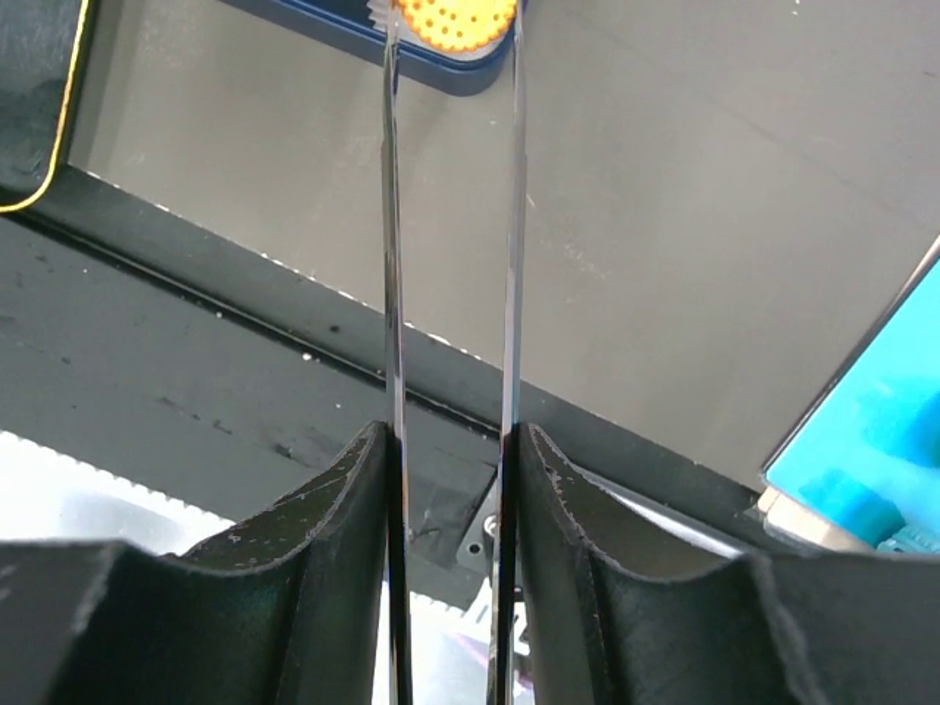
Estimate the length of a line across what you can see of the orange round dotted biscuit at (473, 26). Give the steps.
Actual span ≈ 3.7 cm
Endpoints: (410, 26), (508, 26)
Span in the image = 508 - 410 = 98 px
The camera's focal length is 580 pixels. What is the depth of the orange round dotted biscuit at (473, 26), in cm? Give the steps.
Depth = focal length × actual span / span in the image = 580 × 3.7 / 98 = 21.9 cm
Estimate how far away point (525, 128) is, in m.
0.30
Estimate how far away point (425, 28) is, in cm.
20.9
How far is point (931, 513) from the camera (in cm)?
36.5
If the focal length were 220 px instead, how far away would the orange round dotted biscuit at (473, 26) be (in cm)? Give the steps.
Depth = focal length × actual span / span in the image = 220 × 3.7 / 98 = 8.3 cm
